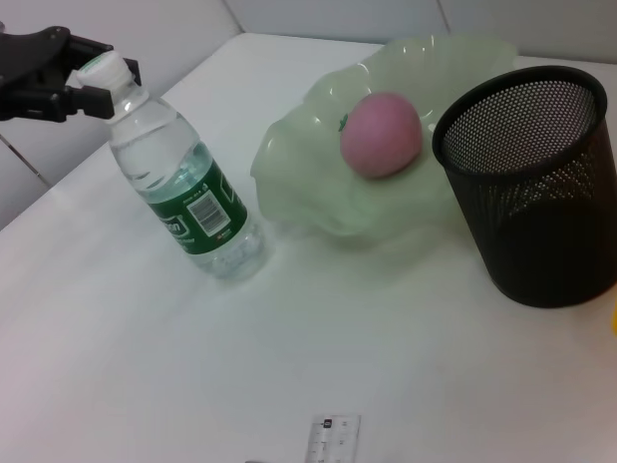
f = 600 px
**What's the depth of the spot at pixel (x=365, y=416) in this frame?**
342mm.

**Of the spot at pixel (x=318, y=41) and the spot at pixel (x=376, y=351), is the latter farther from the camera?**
No.

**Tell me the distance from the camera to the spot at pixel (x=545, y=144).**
344mm.

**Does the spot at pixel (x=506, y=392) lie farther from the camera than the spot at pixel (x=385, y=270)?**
No.

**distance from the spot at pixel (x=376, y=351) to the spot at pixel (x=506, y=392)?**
84mm.

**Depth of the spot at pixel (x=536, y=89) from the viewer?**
322mm.

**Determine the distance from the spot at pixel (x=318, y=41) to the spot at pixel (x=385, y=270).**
415mm.

